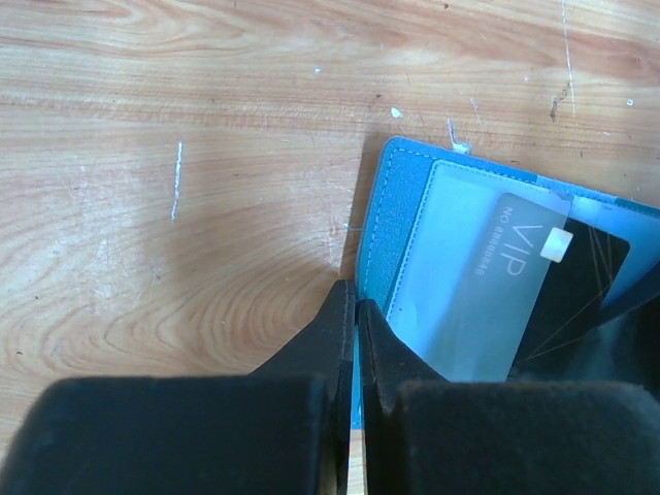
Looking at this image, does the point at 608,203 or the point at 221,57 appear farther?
the point at 608,203

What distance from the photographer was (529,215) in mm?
153

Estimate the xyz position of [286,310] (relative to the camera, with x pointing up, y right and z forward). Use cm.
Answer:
(-2.1, -1.4, 14.8)

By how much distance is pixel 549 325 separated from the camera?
0.163 m

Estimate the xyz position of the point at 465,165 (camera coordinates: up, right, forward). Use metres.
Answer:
(0.027, 0.045, 0.145)

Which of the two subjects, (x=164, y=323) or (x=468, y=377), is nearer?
(x=164, y=323)

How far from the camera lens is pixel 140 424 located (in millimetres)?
33

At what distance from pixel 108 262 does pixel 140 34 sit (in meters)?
0.062

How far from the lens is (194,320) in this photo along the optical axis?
14.0cm

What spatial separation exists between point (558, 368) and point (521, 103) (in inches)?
3.94

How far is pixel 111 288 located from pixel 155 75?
61 mm

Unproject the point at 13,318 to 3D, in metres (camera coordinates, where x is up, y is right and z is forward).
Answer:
(-0.019, -0.086, 0.127)

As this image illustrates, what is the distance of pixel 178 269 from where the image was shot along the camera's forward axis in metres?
0.136

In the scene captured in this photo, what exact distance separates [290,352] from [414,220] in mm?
70

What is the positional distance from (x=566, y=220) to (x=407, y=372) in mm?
108

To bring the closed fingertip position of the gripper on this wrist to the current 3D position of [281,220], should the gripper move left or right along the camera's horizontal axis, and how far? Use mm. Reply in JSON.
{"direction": "left", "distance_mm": 26}

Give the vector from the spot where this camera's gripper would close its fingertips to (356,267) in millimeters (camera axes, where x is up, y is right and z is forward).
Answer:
(13, -1, 2)

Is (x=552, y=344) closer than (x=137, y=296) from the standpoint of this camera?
No

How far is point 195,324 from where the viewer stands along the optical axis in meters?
0.141

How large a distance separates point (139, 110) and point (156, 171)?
0.65 inches

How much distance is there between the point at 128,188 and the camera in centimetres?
12.8

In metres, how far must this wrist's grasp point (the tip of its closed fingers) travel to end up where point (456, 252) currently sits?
0.038

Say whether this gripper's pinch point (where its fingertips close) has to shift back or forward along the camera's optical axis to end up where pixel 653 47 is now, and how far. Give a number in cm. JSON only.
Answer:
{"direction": "forward", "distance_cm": 2.0}

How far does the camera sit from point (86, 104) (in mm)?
121

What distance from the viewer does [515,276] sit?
15.8cm
